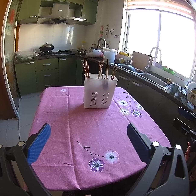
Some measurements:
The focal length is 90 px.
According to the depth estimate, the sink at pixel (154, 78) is 109.1 centimeters from the camera.
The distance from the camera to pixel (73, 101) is 48.7 centimeters.
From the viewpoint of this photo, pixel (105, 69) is 124.0 centimeters away.
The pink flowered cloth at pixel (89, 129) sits 34.2 centimeters from the camera.
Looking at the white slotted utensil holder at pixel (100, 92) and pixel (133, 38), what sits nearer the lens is the white slotted utensil holder at pixel (100, 92).
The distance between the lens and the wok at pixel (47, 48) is 143.5 centimeters.
